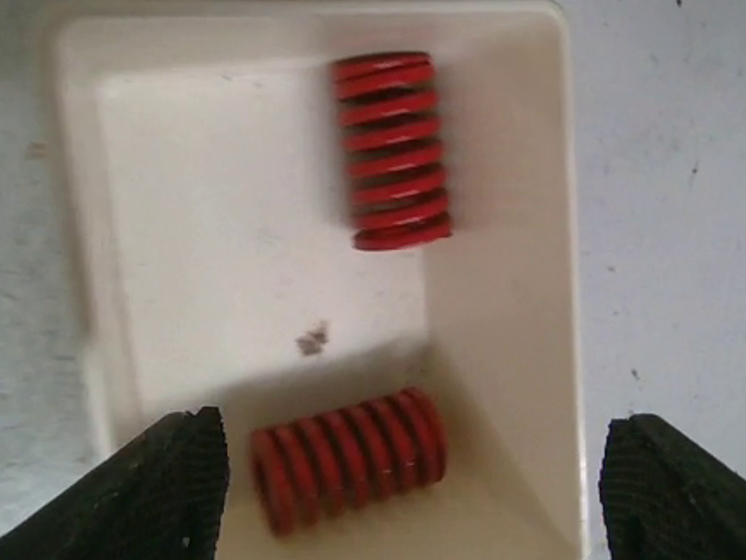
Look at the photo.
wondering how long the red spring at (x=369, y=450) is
55mm

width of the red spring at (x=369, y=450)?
27mm

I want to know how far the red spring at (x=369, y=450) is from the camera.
190mm

